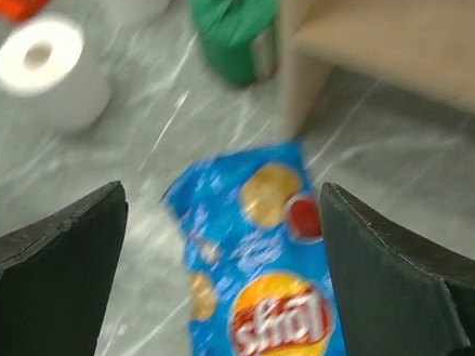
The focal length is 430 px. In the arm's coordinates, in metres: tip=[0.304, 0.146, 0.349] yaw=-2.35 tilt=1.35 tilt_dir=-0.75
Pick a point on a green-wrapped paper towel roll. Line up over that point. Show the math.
Green-wrapped paper towel roll: pixel (234, 4)
Going straight down, the gripper lands at: (273, 299)
Offset right in the picture ≈ -0.032 m
Offset up in the picture ≈ 0.318 m
Picture right, in the arm's axes = (cos(yaw), sin(yaw)) = (cos(-2.35), sin(-2.35)) = (-0.703, -0.711)
Picture up, in the arm's axes = (-sin(yaw), cos(yaw)) = (0.711, -0.703)
Move = offset right × picture right + offset up × picture up = -0.032 × (-0.703, -0.711) + 0.318 × (0.711, -0.703) = (0.249, -0.201) m
New position = tip + move = (0.304, 0.146) + (0.249, -0.201) = (0.553, -0.055) m
Length of the move = √(0.249² + (-0.201)²) = 0.320 m
Already lined up (within 0.02 m)? 0.320 ≥ 0.02, so no
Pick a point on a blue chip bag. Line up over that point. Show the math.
Blue chip bag: pixel (265, 327)
Going straight down, the gripper lands at: (273, 299)
Offset right in the picture ≈ -0.009 m
Offset up in the picture ≈ -0.025 m
Picture right, in the arm's axes = (cos(yaw), sin(yaw)) = (cos(-2.35), sin(-2.35)) = (-0.703, -0.711)
Picture up, in the arm's axes = (-sin(yaw), cos(yaw)) = (0.711, -0.703)
Move = offset right × picture right + offset up × picture up = -0.009 × (-0.703, -0.711) + (-0.025) × (0.711, -0.703) = (-0.011, 0.024) m
New position = tip + move = (0.304, 0.146) + (-0.011, 0.024) = (0.293, 0.170) m
Length of the move = √((-0.011)² + 0.024²) = 0.026 m
Already lined up (within 0.02 m)? 0.026 ≥ 0.02, so no
